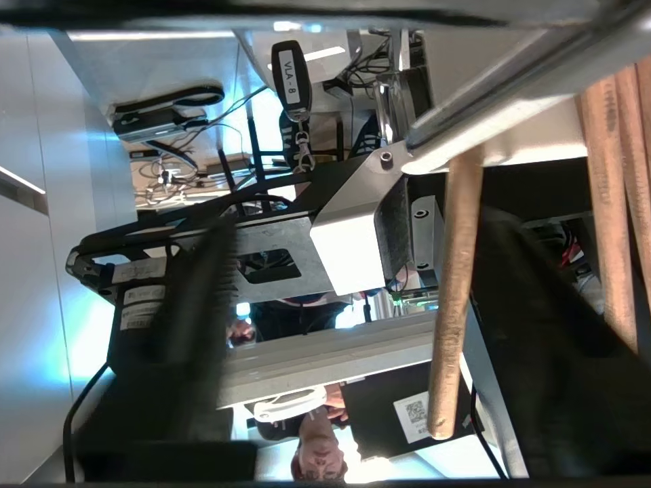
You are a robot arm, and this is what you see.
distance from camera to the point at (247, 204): 354 mm
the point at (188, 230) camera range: 354 mm
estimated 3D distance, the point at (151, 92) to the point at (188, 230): 982 mm
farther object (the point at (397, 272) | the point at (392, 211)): the point at (397, 272)
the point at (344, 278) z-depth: 409 mm
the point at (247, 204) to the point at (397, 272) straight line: 154 mm
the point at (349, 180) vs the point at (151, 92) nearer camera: the point at (349, 180)
